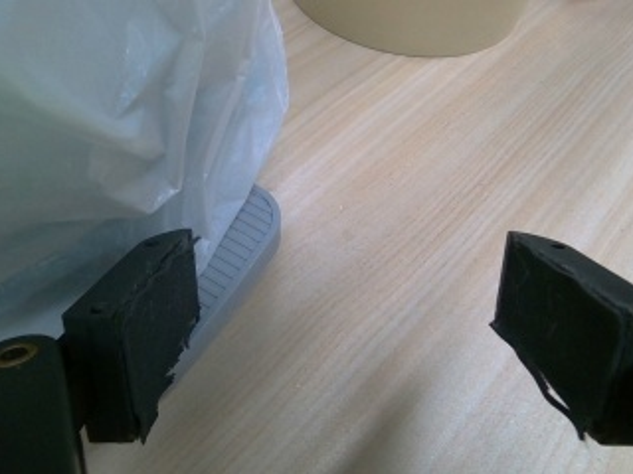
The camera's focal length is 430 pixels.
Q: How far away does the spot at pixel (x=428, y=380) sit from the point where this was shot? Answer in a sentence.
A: That's 135 millimeters.
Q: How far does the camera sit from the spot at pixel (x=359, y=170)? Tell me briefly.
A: Depth: 178 millimeters.
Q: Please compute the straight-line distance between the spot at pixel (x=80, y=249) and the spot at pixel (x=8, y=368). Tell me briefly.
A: ~33 millimeters
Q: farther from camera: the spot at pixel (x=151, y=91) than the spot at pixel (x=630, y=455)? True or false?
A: False
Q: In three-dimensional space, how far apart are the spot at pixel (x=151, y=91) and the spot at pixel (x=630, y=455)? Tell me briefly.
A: roughly 147 millimeters
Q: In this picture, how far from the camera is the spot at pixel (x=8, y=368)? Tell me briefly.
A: About 60 millimeters.
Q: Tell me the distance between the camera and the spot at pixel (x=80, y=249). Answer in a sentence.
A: The depth is 88 millimeters.
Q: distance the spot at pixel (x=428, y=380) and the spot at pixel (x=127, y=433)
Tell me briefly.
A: About 94 millimeters.
